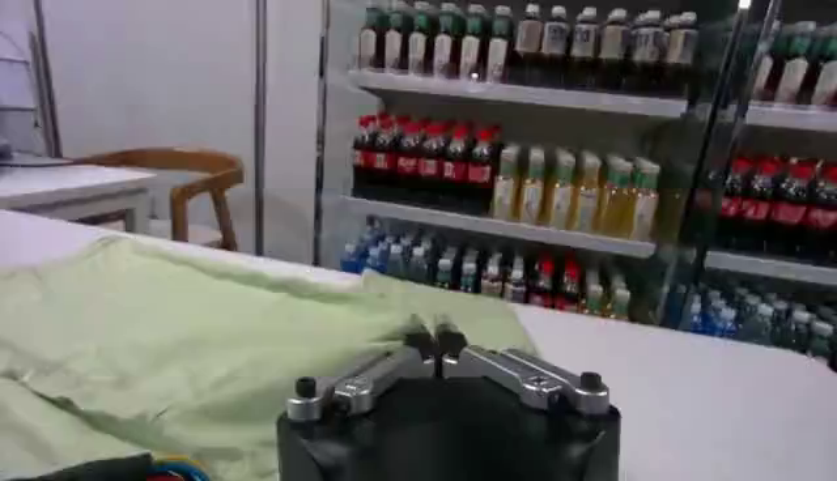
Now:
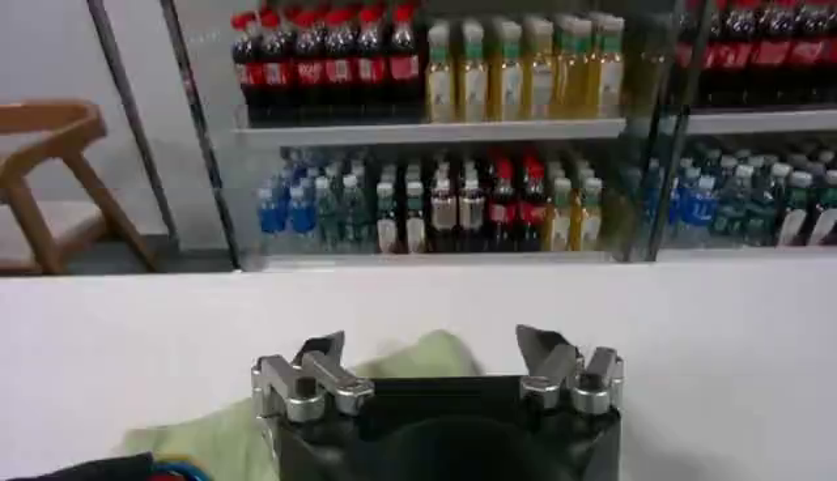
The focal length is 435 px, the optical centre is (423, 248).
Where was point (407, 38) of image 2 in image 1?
[484, 152]
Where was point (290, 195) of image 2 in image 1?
[369, 253]
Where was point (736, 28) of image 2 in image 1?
[757, 188]
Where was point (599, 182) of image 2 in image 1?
[628, 293]
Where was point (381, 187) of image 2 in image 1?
[442, 262]
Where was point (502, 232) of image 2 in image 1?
hidden
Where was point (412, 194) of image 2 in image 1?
[466, 272]
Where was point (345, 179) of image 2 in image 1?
[415, 250]
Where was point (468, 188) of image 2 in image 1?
[514, 277]
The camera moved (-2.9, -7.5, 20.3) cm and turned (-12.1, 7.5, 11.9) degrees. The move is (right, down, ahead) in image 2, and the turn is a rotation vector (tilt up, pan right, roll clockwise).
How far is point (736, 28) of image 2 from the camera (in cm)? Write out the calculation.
Match in image 1: (757, 188)
Lens distortion: small
Without the rotation = (757, 188) rotated by (12.1, -7.5, -11.9) degrees = (665, 38)
Disparity in x = 665 - 736 = -71 px
Pixels from centre = 665 - 423 = 242 px
Depth = (focal length * move right - pixels from centre * move ahead) / disparity = (435 * (-2.9) - 242 * 20.3) / (-71) = (-1261.5 - 4912.6) / (-71) = -6174.1 / (-71) = 87.0 cm
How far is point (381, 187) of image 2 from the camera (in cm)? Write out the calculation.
Match in image 1: (442, 262)
Lens distortion: small
Without the rotation = (442, 262) rotated by (12.1, -7.5, -11.9) degrees = (378, 171)
Disparity in y = 171 - 187 = -16 px
Pixels from centre = 171 - 248 = -77 px
Depth = (focal length * move down - pixels from centre * move ahead) / disparity = (435 * (-7.5) - (-77) * 20.3) / (-16) = (-3262.5 - (-1563.1)) / (-16) = -1699.4 / (-16) = 106.2 cm
